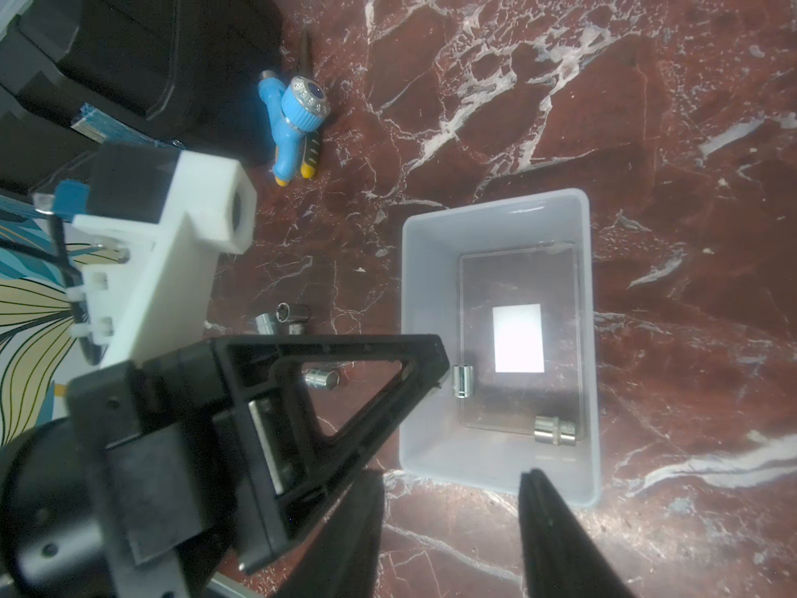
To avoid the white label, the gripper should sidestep left.
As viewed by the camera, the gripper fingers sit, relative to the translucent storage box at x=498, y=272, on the left.
